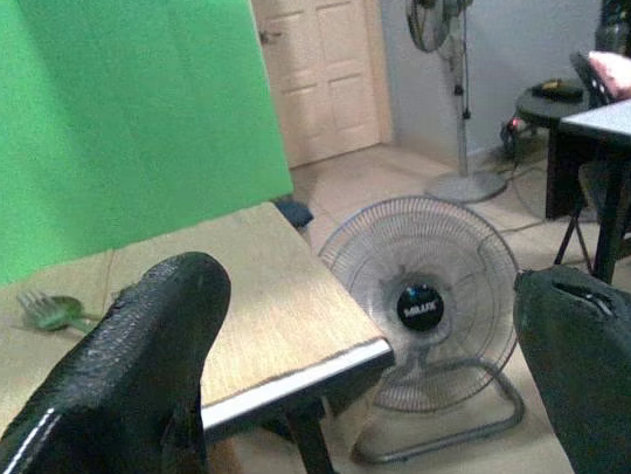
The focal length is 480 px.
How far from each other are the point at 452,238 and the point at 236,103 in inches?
22.53

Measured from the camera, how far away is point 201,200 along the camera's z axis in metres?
0.609

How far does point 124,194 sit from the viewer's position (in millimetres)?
574

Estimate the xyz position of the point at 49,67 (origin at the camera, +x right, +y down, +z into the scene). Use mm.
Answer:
(-279, -178, 506)

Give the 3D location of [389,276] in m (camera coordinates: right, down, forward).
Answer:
(0.154, 0.084, 0.981)

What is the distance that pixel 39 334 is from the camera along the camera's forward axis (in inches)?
18.04

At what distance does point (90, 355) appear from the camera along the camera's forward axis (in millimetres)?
64

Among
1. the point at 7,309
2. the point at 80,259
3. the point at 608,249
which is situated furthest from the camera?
the point at 608,249

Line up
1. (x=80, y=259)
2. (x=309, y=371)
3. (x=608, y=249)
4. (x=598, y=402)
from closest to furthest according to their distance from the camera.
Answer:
(x=598, y=402) → (x=309, y=371) → (x=80, y=259) → (x=608, y=249)

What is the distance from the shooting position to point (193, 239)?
23.28 inches

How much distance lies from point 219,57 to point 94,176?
199 millimetres

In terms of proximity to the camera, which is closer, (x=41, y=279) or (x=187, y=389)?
(x=187, y=389)

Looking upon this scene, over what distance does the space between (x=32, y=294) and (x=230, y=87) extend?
32.9 centimetres

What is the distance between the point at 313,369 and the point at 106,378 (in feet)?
0.964

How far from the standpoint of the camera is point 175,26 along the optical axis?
528mm

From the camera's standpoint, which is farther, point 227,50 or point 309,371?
point 227,50

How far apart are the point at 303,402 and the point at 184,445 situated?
10.32 inches

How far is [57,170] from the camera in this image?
541 mm

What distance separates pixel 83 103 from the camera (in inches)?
20.72

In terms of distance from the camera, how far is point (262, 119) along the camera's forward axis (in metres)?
0.592

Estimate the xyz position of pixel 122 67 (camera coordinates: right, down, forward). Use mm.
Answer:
(-211, -185, 526)

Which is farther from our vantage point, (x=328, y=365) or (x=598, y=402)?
(x=328, y=365)

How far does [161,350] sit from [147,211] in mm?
554
